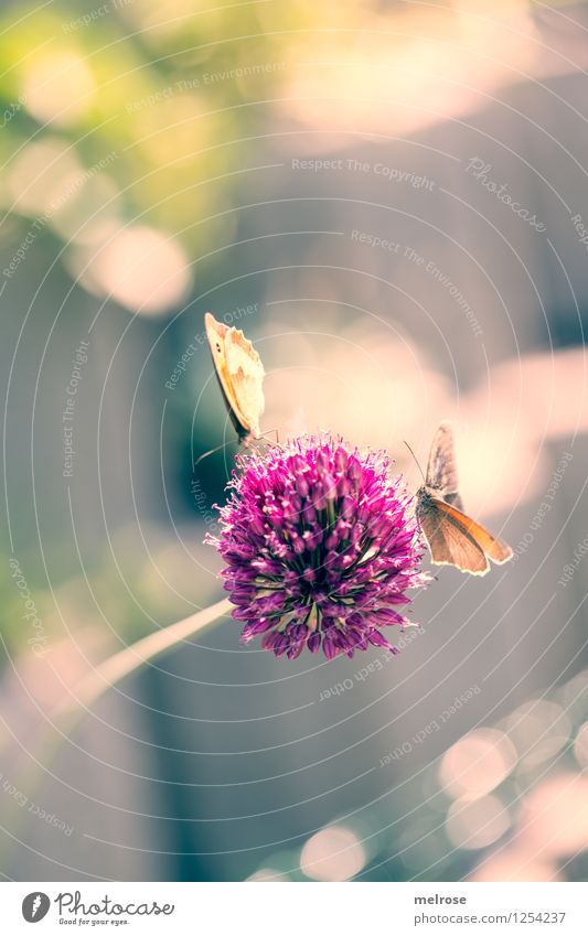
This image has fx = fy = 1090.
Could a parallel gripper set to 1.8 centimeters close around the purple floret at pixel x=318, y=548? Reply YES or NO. NO
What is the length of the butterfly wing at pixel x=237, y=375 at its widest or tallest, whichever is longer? 2 centimeters
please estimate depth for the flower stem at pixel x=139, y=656 22 centimeters
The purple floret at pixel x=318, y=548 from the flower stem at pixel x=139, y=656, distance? 7 centimeters
